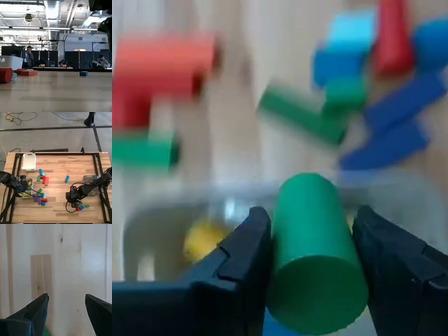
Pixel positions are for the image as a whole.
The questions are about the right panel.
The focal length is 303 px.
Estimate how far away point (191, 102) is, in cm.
27.4
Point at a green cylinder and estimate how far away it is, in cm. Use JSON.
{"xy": [312, 252], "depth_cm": 7.9}
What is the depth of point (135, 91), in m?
0.262
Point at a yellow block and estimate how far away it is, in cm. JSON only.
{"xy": [201, 237], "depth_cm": 23.4}
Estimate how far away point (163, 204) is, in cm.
19.4
